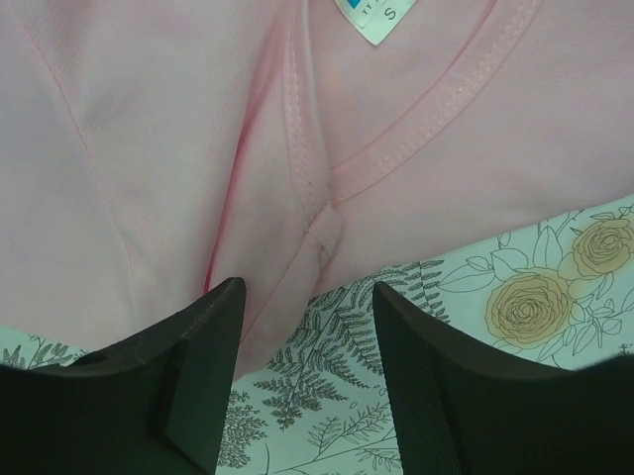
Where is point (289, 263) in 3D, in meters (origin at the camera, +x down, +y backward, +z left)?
(0.009, -0.161, 0.008)

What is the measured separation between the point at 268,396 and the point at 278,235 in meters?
0.092

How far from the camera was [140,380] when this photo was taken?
0.204 ft

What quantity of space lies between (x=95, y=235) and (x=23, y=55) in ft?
0.244

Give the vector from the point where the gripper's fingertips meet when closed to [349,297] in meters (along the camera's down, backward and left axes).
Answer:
(0.008, -0.029, -0.020)

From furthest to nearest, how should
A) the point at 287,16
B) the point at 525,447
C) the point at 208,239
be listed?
the point at 208,239
the point at 287,16
the point at 525,447

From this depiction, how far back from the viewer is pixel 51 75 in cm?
15.0

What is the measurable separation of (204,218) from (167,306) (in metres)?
0.047

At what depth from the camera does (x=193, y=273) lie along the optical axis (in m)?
0.171

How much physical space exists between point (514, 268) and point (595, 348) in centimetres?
6.2

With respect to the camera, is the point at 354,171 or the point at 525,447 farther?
the point at 354,171

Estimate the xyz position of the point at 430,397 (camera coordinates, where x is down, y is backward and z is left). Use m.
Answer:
(0.032, -0.079, -0.025)

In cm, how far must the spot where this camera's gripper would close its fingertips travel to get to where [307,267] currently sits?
1.3

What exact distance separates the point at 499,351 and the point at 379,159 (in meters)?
0.095

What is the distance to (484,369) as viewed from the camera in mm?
66

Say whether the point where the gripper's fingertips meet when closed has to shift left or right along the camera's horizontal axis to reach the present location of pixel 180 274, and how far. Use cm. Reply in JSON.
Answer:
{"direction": "left", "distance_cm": 5.6}

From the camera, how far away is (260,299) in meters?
0.166

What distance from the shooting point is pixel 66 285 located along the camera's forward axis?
0.594ft

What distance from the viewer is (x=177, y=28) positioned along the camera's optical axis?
0.471 ft

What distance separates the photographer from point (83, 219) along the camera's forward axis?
0.557 feet

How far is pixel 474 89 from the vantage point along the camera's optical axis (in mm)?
147

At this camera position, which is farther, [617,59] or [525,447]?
[617,59]

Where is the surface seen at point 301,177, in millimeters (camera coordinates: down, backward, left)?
(-26, -158, 3)

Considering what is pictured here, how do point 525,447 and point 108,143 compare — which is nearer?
point 525,447

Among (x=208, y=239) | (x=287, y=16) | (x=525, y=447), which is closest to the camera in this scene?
(x=525, y=447)

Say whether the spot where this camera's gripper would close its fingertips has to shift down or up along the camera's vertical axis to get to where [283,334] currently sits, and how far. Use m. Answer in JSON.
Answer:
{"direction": "down", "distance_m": 0.024}
